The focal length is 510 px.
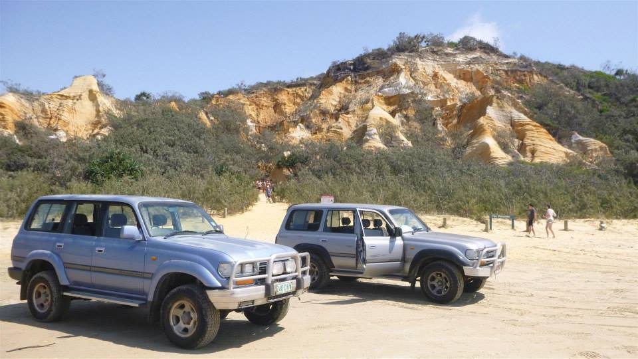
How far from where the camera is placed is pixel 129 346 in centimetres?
612

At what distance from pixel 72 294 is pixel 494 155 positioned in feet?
138

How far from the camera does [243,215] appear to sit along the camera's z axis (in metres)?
26.5

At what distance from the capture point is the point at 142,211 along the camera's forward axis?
677 cm

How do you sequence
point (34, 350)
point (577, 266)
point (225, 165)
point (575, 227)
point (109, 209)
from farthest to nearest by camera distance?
point (225, 165) → point (575, 227) → point (577, 266) → point (109, 209) → point (34, 350)

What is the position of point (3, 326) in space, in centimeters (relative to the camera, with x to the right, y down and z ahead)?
(-430, 200, 698)

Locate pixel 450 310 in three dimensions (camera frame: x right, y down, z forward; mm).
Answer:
(2167, 2156, 8445)

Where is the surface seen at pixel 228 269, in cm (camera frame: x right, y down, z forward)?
(-104, 104, 589)

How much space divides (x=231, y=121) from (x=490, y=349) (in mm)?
52222

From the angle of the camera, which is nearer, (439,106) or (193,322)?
(193,322)

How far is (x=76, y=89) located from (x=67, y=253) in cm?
4361

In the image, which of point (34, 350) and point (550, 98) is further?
point (550, 98)

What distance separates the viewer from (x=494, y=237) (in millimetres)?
19984

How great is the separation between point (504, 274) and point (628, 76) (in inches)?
2822

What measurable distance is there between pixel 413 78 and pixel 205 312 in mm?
59506

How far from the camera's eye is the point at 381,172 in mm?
38156

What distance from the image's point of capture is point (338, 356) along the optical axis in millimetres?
5832

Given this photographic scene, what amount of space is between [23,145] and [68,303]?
33.0m

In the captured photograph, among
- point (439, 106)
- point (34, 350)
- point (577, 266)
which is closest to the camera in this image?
point (34, 350)

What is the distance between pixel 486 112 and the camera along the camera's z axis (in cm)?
5256

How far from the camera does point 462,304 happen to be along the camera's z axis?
8.95 m

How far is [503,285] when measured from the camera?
10781mm
